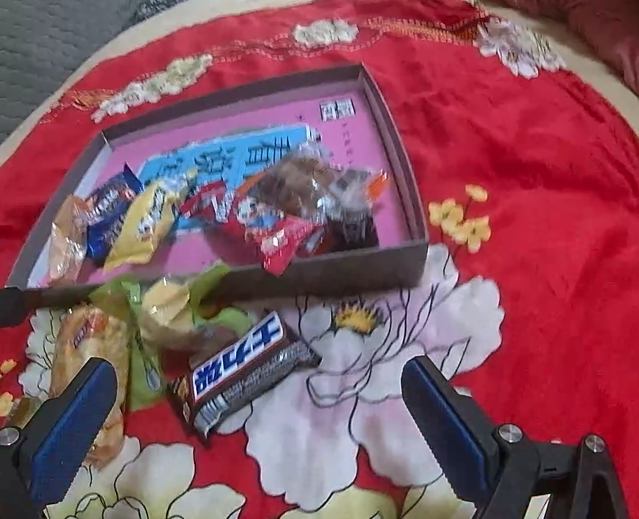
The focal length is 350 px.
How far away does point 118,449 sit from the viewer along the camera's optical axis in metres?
0.141

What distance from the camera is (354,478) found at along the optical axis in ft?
0.411

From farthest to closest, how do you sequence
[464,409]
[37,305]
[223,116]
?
[223,116] → [37,305] → [464,409]

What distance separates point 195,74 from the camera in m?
0.407

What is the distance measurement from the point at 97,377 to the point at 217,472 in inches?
3.23

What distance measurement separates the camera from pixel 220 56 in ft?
1.410

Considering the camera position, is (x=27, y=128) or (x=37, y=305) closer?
(x=37, y=305)

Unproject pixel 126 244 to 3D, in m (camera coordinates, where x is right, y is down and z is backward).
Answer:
(-0.114, -0.009, -0.184)

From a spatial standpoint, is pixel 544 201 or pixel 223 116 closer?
pixel 544 201

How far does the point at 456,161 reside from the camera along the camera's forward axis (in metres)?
0.236

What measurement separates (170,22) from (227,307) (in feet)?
2.993

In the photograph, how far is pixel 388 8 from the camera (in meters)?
0.414

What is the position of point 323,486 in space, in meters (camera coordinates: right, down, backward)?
(0.005, 0.095, -0.125)

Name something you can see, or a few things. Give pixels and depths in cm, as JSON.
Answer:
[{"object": "red floral blanket", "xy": [550, 214], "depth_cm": 19.7}, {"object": "green packet", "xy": [163, 311], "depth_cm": 14.9}, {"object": "brown chocolate bar", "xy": [246, 374], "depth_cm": 15.3}]

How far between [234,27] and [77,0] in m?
0.774

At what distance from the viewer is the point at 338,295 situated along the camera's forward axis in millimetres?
187

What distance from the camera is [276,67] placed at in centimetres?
36.8

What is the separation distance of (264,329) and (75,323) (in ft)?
0.348
